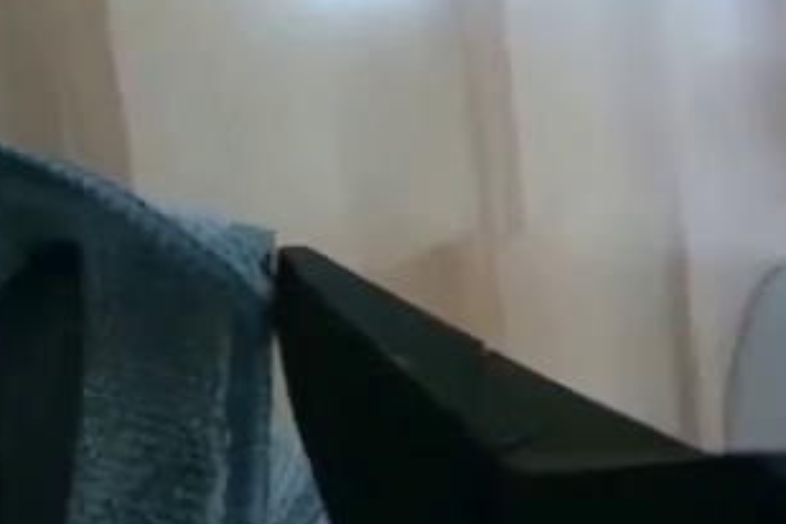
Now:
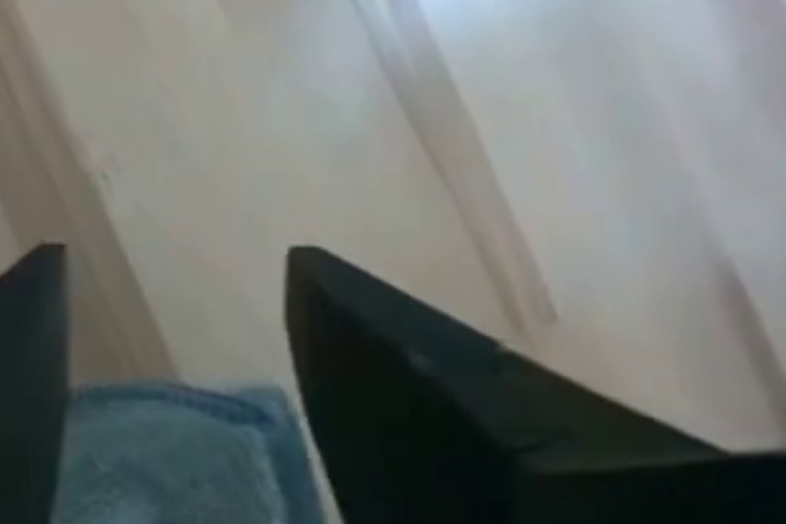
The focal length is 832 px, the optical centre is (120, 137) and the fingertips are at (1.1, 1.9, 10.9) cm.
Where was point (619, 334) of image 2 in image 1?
[574, 268]
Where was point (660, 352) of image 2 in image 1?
[602, 300]
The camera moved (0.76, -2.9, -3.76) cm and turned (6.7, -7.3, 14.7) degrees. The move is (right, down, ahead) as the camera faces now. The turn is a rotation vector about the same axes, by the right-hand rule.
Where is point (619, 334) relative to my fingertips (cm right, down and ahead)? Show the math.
In image 1: (574, 268)
Lens distortion: small
With the camera's turn undone = (574, 268) rotated by (-6.7, 7.3, -14.7) degrees = (766, 237)
Shift in x = 766 − 619 = 147 px
Pixels from centre = 766 − 120 = 646 px
Depth = (focal length × move right − pixels from centre × move ahead) ÷ shift = (832 × 0.76 − 646 × (-3.76)) ÷ 147 = (632.32 − (-2428.96)) ÷ 147 = 3061.28 ÷ 147 = 20.8 cm
Right of the camera = (x − centre x) × depth ÷ focal length = (619 − 120) × 20.8 ÷ 832 = 12.5 cm
Down from the camera = (y − centre y) × depth ÷ focal length = (334 − 137) × 20.8 ÷ 832 = 4.9 cm
Offset = (right, down, depth) − fingertips = (12.5, 4.9, 20.8) − (1.1, 1.9, 10.9) = (11.4, 3.0, 9.9) cm
Would the fingertips close on that exact spot? no
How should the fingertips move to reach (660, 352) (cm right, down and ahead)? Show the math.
In image 1: (602, 300)
Lens distortion: small
With the camera's turn undone = (602, 300) rotated by (-6.7, 7.3, -14.7) degrees = (811, 264)
Shift in x = 811 − 660 = 151 px
Pixels from centre = 811 − 120 = 691 px
Depth = (focal length × move right − pixels from centre × move ahead) ÷ shift = (832 × 0.76 − 691 × (-3.76)) ÷ 151 = (632.32 − (-2598.16)) ÷ 151 = 3230.48 ÷ 151 = 21.4 cm
Right of the camera ≈ 14.1 cm
Down from the camera ≈ 5.6 cm
Offset = (right, down, depth) − fingertips = (14.1, 5.6, 21.4) − (1.1, 1.9, 10.9) = (13.0, 3.7, 10.5) cm
Would the fingertips close on that exact spot? no
